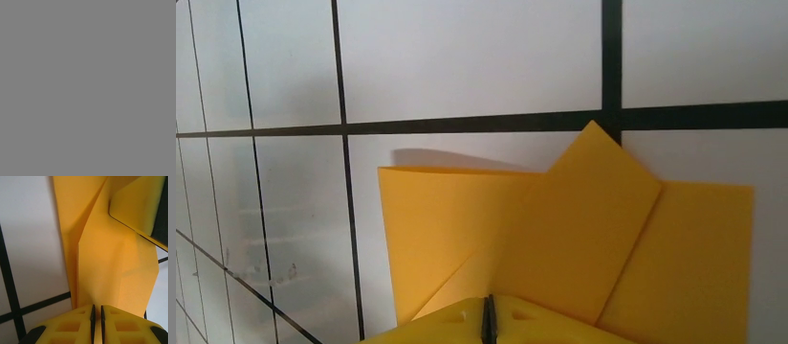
[request] Find the left/right offset of the paper located at <114, 263> relative to the tips of the gripper. I need it in millimetres. Reply in plain English.
[reply] The horizontal offset in the image from the tool tip to the paper located at <114, 263> is 12 mm to the right.
[request] how far till the fingertips are even with the paper located at <114, 263>
I need it in millimetres. Reply in plain English.
[reply] Ignoring sideways offset, the paper located at <114, 263> is ahead of the fingertips along the approach axis by 24 mm.
[request] In camera terms, does the TCP go up or down to point at the paper located at <114, 263>? Reply in plain English.
[reply] Aiming the end effector at the paper located at <114, 263> requires, in the camera image, a move up.
